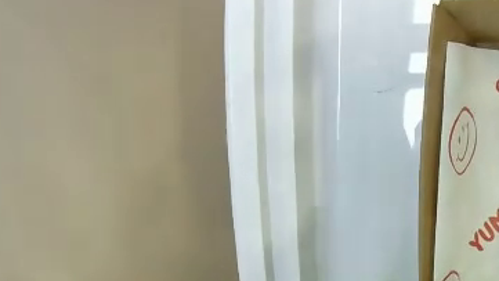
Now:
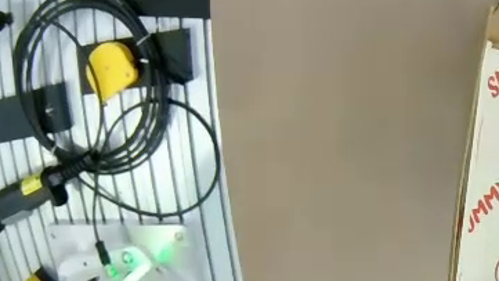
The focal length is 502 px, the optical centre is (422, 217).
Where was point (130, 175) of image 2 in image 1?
out of view
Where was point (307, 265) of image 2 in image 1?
out of view
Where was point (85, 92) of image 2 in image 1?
out of view
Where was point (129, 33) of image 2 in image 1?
out of view
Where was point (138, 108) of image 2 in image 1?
out of view
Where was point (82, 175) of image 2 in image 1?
out of view
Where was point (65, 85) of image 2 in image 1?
out of view
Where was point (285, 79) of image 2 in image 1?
out of view
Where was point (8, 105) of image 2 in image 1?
out of view
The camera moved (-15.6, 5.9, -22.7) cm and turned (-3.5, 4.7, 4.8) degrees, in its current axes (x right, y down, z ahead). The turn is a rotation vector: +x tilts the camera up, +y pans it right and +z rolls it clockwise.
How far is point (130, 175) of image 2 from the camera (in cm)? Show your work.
Same point in image 1: out of view, so can't triangulate
Depth by eye ~ 53.5 cm
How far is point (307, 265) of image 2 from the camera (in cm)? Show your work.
Same point in image 1: out of view, so can't triangulate
Depth by eye ~ 42.9 cm
